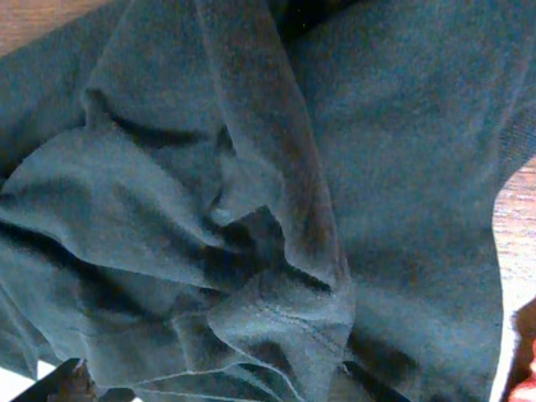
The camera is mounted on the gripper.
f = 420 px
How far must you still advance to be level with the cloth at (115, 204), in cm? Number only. 9.0
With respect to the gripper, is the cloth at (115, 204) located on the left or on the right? left
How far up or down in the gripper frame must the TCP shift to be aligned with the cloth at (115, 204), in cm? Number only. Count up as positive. 0.9
